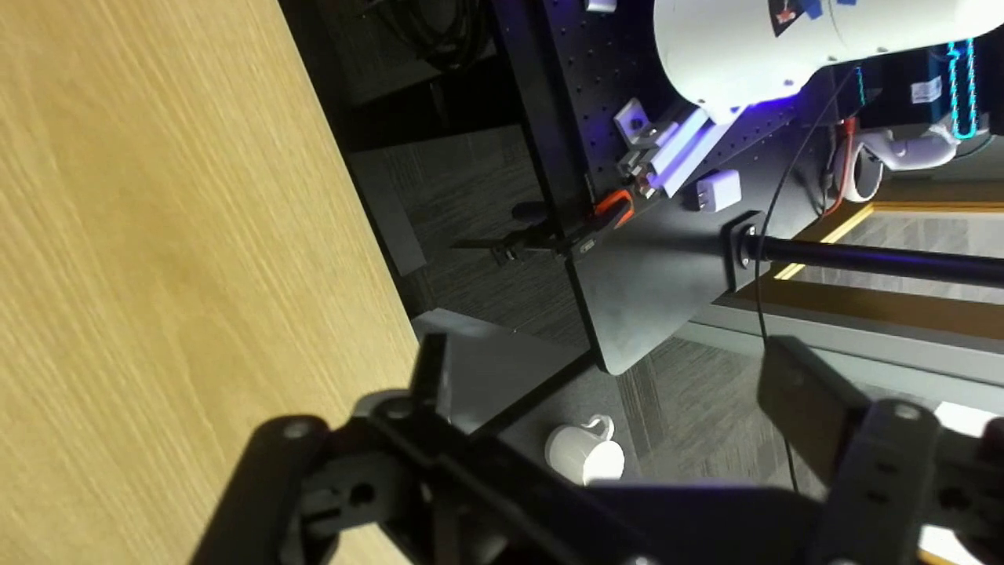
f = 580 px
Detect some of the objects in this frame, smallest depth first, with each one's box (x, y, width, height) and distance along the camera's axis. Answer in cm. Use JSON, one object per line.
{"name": "white cylindrical container", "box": [653, 0, 351, 123], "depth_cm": 49.6}
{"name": "metal bracket", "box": [613, 98, 121, 101], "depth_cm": 55.1}
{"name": "black metal pole", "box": [744, 236, 260, 52], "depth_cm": 56.5}
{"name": "black orange clamp", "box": [453, 190, 182, 75], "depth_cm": 57.1}
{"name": "white power adapter", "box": [696, 170, 45, 43], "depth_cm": 66.4}
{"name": "metal bracket", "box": [722, 211, 44, 81], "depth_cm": 73.1}
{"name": "white mug", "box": [545, 415, 79, 71], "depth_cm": 76.2}
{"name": "black metal pole", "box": [471, 352, 124, 86], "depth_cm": 79.5}

